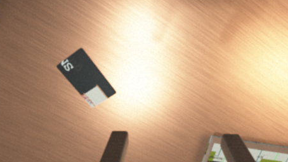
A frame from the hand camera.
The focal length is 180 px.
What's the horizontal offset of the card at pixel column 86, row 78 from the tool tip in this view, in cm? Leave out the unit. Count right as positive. -12.8
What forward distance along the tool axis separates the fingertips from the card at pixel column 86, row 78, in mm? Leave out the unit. 146
